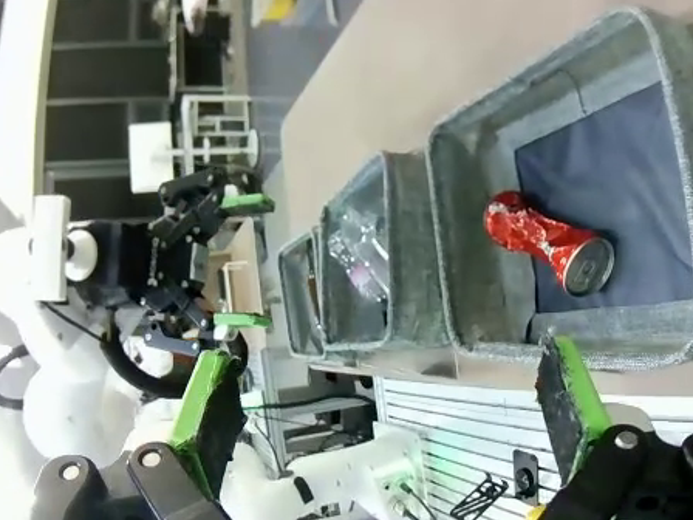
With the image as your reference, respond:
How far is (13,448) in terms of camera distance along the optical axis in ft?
10.848

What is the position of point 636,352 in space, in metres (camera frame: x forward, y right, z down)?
(0.384, 0.218, 0.072)

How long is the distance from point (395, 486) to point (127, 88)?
549.6cm

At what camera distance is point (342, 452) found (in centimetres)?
112.0

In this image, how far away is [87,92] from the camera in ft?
17.291

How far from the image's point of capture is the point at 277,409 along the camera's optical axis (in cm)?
247.4

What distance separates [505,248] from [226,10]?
593.0 centimetres

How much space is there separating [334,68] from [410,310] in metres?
0.586

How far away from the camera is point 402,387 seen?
3.770 ft

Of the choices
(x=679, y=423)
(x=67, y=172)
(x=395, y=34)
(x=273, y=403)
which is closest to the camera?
(x=679, y=423)

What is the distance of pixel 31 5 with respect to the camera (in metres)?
4.839

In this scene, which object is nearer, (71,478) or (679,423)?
(71,478)

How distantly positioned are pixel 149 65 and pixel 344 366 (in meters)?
5.498

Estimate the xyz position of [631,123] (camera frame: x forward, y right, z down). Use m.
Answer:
(0.384, 0.218, -0.103)

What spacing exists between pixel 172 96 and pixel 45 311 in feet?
18.744

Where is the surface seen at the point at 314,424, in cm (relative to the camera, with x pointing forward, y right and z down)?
(260.4, -15.4, 78.4)

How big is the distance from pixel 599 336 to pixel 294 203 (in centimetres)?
94.5

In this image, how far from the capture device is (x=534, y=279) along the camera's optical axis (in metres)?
0.515

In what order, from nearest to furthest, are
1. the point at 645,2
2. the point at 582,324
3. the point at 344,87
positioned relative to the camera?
the point at 645,2, the point at 582,324, the point at 344,87

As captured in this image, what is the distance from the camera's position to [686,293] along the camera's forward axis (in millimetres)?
352

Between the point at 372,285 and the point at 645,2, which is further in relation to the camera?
the point at 372,285

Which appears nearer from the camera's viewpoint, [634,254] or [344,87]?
[634,254]

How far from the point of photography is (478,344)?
1.628 feet
